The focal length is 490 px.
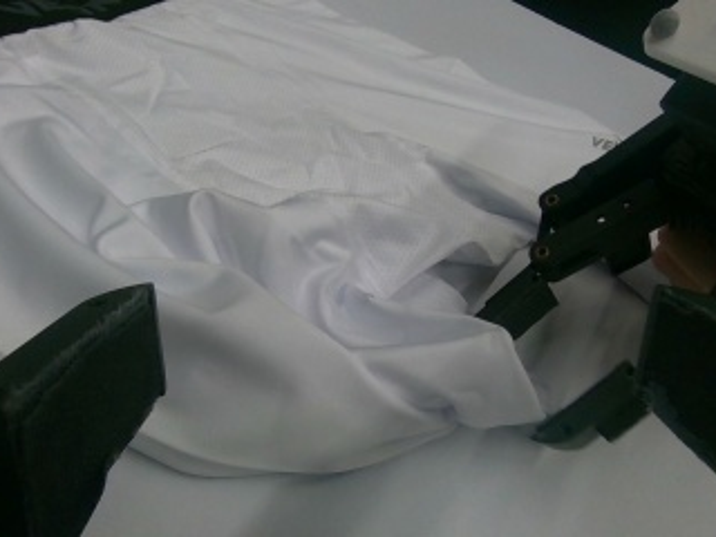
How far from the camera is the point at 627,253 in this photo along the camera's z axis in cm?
17.9

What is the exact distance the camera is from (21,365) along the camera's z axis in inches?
2.27

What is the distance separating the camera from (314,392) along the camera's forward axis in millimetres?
143

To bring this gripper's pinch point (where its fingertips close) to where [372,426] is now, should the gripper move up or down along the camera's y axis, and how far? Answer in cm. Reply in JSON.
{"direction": "down", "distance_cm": 4.2}

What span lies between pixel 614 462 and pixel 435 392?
0.089 meters

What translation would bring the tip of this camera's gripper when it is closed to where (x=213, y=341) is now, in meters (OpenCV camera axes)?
(-0.051, 0.014, 0.025)

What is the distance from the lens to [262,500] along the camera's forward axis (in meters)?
0.145

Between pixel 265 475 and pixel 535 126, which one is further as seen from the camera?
pixel 535 126

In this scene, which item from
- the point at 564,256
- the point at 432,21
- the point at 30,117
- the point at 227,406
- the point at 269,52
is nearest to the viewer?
the point at 227,406

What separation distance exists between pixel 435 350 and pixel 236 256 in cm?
7.9

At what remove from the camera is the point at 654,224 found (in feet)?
0.565

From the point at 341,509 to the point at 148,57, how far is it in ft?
0.873

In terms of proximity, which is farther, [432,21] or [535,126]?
[432,21]

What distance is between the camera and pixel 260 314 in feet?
0.477

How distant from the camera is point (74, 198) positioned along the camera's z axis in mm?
202

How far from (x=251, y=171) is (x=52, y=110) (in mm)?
101

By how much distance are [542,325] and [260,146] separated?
166mm

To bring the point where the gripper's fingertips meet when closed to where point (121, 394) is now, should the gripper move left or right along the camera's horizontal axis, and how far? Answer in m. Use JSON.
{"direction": "left", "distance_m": 0.045}

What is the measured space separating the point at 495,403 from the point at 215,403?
0.284 feet

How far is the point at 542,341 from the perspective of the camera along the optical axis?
215mm

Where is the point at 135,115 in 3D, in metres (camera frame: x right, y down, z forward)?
(-0.114, -0.079, 0.247)

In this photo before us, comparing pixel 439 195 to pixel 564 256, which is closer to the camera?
pixel 564 256

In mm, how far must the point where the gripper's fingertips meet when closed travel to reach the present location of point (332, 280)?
67

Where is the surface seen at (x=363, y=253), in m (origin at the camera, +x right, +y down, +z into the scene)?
(0.002, -0.006, 0.189)

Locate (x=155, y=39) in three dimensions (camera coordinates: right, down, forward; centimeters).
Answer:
(-12.5, -14.2, 29.6)

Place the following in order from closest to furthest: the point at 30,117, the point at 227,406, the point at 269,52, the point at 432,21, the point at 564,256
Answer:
1. the point at 227,406
2. the point at 564,256
3. the point at 30,117
4. the point at 269,52
5. the point at 432,21

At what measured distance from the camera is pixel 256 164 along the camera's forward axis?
245 mm
